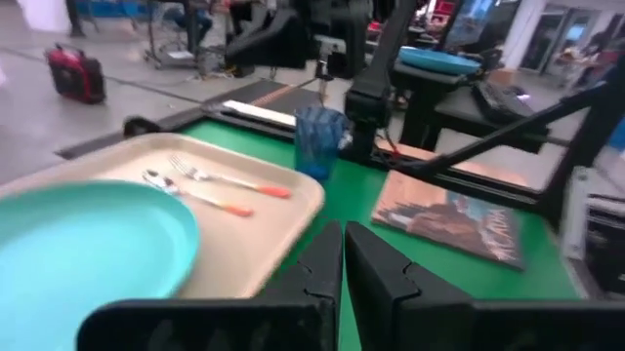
Prompt: Could you estimate how far the fork at (227, 178) is from the camera, in cm? Tell me briefly.
Response: 51.6 cm or so.

Prompt: depth of the spoon at (195, 194)
Answer in cm. Tell me briefly.
Response: It's 46.8 cm away.

Prompt: Check whether the distance from the camera to the point at (65, 189) exceeds 20 cm.
Response: yes

Prompt: Which is the closer of the two, the point at (258, 224) or the point at (334, 293)? Tell me briefly.
Response: I'd say the point at (334, 293).

Prompt: Is the point at (604, 203) farther from the camera than the point at (555, 136), or is it the other way around? Tell me briefly.
Response: The point at (555, 136) is more distant.

Prompt: What is the depth value of the point at (135, 29), in cm? Tell me briefly.
Response: Somewhere near 526.2 cm.

Prompt: What depth would a depth sensor at the camera report for the point at (550, 281), in cm? Tell me briefly.
Response: I'd estimate 41.6 cm.

Prompt: What's the 3D distance the point at (604, 203) to the point at (334, 293), in cm? Tell me briefly.
Response: approx 77.6 cm

